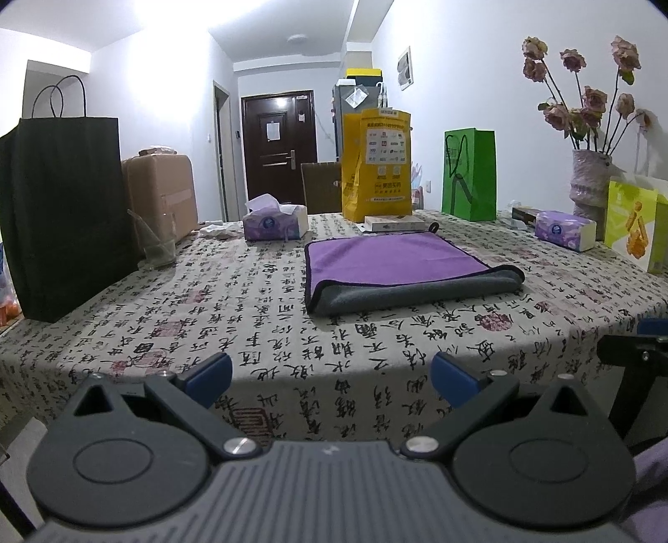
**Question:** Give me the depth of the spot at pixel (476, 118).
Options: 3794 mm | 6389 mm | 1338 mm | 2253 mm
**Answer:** 1338 mm

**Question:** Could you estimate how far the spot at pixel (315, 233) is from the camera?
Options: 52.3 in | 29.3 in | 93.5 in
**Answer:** 29.3 in

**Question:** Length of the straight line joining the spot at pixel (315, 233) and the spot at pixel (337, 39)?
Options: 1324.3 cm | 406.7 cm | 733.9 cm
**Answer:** 406.7 cm

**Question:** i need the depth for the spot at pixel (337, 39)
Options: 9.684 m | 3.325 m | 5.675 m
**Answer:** 3.325 m

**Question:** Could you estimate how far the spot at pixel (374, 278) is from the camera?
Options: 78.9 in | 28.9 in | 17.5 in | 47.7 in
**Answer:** 17.5 in

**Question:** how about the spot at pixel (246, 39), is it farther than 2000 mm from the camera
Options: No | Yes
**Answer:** Yes

